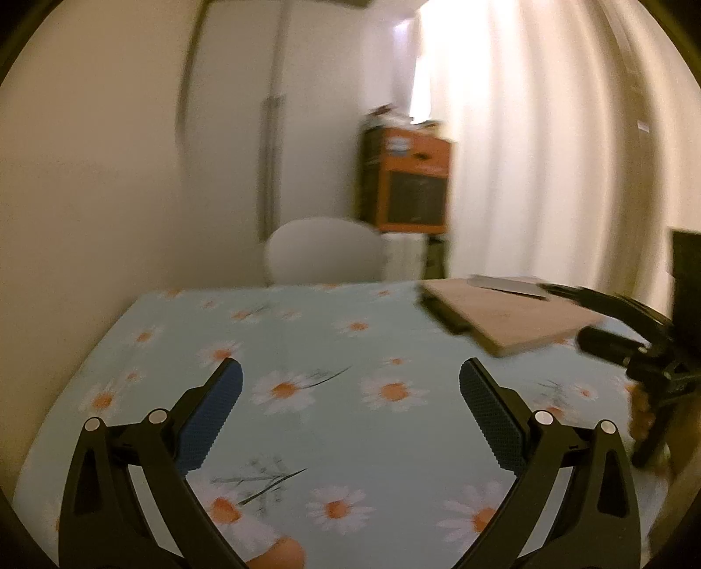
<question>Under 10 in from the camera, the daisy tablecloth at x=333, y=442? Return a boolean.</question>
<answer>true</answer>
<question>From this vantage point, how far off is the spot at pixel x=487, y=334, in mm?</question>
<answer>320 mm</answer>
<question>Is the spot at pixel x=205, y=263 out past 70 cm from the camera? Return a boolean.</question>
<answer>true</answer>
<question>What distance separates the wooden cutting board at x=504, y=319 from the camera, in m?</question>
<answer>0.36 m</answer>
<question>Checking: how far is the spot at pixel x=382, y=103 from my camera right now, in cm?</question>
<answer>142 cm</answer>
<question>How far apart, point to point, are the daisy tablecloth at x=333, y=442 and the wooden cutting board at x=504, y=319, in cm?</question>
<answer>31 cm</answer>
